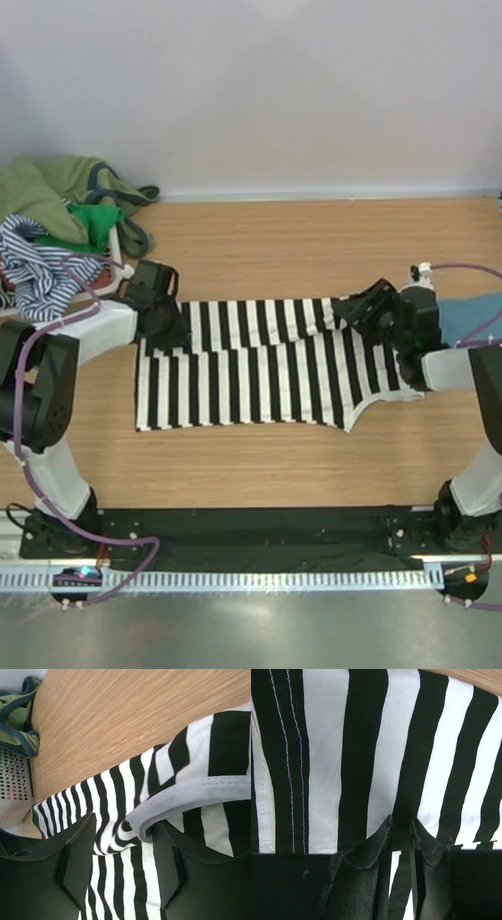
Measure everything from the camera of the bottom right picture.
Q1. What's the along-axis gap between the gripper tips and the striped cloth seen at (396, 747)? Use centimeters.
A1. 2.3 cm

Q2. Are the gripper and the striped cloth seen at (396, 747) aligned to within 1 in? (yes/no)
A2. No

